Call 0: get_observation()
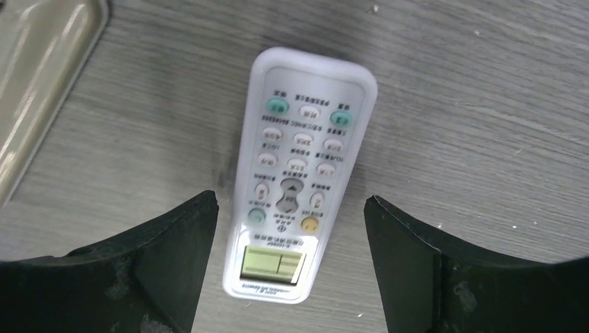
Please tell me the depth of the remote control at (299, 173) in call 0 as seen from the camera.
approximately 5.1 inches

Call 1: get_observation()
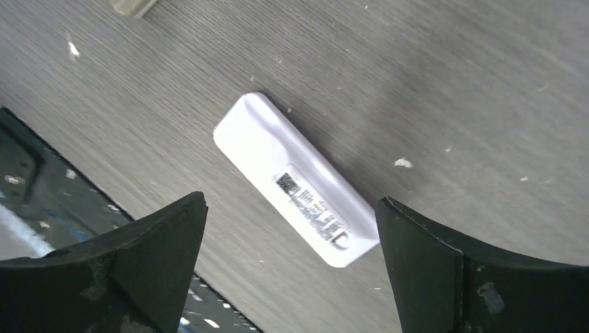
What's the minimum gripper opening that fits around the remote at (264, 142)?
approximately 1.9 inches

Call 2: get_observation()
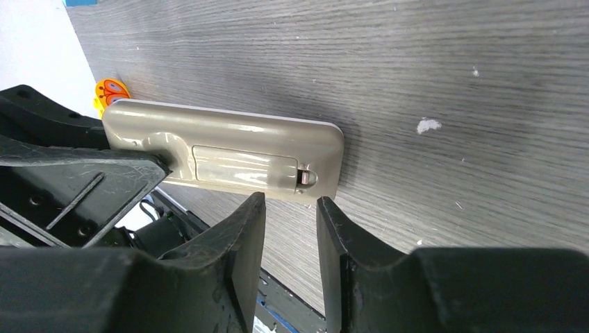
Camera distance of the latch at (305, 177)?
approximately 6.2 inches

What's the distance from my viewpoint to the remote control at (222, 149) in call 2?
approximately 6.2 inches

